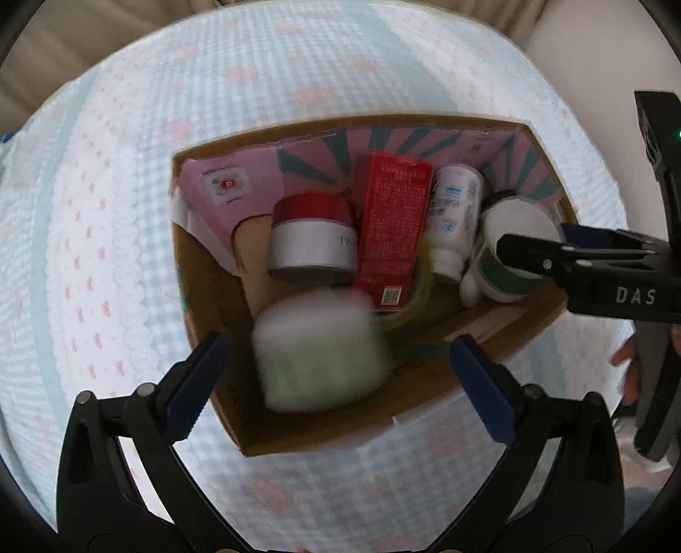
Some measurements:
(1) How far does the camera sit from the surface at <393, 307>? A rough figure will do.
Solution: 19 cm
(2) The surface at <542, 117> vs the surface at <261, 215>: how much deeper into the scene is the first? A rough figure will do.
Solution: 13 cm
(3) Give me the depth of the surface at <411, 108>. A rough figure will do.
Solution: 30 cm
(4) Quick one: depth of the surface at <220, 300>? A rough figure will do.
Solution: 15 cm
